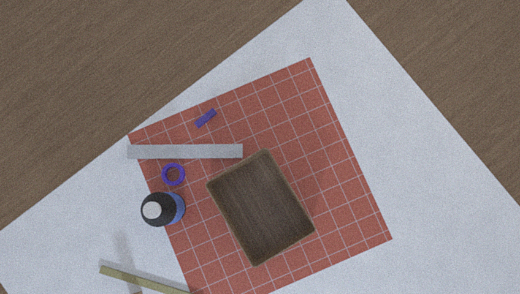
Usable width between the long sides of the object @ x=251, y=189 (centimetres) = 13.7 cm
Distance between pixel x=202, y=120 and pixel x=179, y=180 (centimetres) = 13.7 cm
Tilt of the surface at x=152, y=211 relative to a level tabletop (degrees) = 0°
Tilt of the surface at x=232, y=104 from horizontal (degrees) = 0°
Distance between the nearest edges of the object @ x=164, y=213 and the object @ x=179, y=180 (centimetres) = 1.5 cm
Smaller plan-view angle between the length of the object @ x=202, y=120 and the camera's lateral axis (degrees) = 39°
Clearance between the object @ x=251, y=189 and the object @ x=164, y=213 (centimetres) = 6.4 cm
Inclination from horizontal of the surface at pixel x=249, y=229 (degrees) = 0°
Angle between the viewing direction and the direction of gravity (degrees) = 6°
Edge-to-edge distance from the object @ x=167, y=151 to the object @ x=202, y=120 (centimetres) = 3.5 cm
